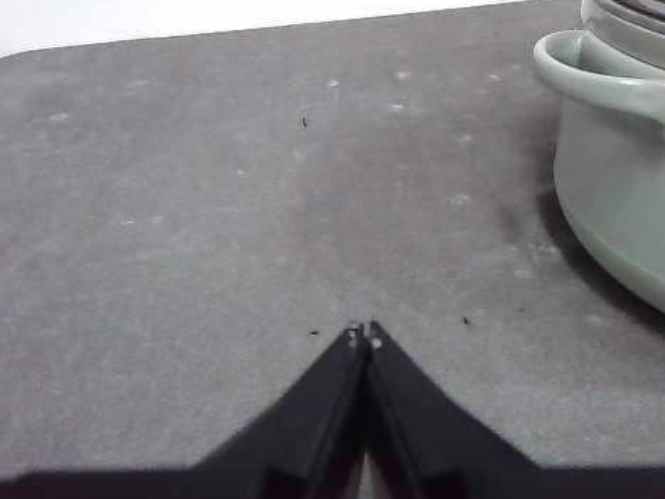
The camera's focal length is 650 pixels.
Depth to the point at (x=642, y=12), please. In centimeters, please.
23.5 centimeters

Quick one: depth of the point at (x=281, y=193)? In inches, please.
16.7 inches

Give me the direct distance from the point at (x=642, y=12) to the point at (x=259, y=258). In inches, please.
8.9 inches

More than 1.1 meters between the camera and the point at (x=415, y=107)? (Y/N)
N

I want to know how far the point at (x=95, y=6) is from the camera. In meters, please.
0.727 meters

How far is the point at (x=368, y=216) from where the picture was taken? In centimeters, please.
39.1 centimeters

